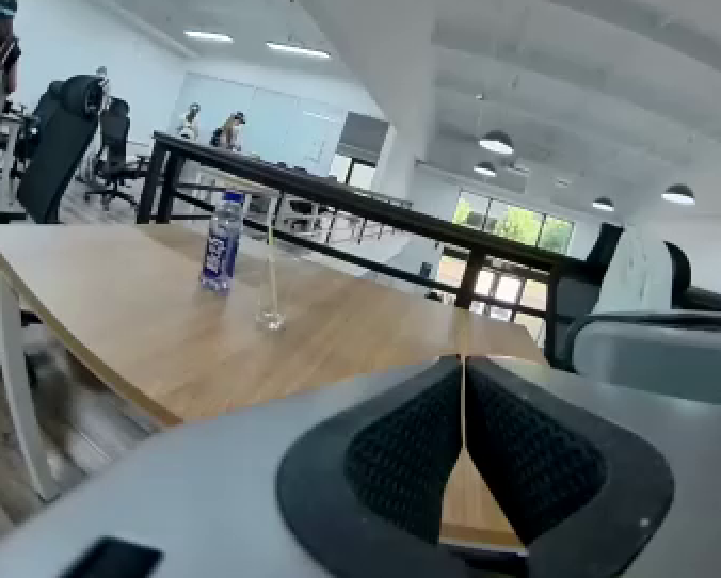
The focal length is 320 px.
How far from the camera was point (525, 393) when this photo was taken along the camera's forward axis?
83 mm

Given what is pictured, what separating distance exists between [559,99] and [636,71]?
127.3cm

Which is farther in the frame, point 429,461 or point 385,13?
point 385,13

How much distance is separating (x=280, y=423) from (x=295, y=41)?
582.2 centimetres

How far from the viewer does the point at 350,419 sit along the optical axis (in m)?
0.08

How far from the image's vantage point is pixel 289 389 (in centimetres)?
49.8

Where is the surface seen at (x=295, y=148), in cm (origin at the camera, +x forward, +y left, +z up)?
(505.4, 114.7, 222.0)

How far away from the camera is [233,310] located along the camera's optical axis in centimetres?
68.7

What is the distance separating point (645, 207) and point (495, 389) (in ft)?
23.59

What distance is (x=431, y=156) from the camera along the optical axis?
5543mm

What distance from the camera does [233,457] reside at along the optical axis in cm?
7.0

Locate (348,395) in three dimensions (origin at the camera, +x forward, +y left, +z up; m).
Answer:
(0.093, 0.004, -0.029)

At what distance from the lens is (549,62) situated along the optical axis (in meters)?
3.04

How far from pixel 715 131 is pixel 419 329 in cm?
557.6

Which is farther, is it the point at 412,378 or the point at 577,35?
the point at 577,35

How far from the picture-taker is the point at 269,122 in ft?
16.51

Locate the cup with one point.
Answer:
(274,314)

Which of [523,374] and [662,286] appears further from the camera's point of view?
[662,286]
